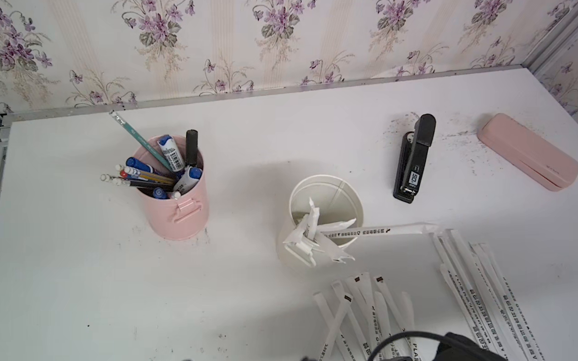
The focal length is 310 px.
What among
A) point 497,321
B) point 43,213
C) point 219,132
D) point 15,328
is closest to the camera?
point 15,328

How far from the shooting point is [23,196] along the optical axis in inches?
16.79

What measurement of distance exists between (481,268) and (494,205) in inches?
5.02

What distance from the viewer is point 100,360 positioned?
0.340m

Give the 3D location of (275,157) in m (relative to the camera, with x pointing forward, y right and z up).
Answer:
(0.552, -0.028, 0.037)

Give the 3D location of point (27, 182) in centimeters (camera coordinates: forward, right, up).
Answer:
(43.9, -41.0, -0.3)

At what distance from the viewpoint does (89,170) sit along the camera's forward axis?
469 millimetres

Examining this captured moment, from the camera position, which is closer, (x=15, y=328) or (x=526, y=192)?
(x=15, y=328)

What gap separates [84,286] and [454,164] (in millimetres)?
641

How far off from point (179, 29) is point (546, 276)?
0.694 m

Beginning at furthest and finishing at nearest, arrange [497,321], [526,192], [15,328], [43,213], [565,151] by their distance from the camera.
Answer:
[565,151], [526,192], [497,321], [43,213], [15,328]

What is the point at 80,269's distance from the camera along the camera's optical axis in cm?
38.9

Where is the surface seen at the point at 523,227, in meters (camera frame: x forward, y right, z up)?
(0.563, 0.386, -0.077)

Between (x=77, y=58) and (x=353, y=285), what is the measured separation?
560 millimetres

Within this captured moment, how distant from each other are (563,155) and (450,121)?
193 mm

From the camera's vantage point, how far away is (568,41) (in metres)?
0.799

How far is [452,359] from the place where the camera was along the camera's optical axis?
7.61 inches

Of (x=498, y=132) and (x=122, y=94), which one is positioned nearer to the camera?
(x=122, y=94)

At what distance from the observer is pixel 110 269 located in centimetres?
39.7

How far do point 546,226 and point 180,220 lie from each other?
60.2cm

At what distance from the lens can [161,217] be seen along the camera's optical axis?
37.5cm

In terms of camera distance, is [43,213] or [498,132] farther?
[498,132]

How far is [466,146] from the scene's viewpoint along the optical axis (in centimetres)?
64.5
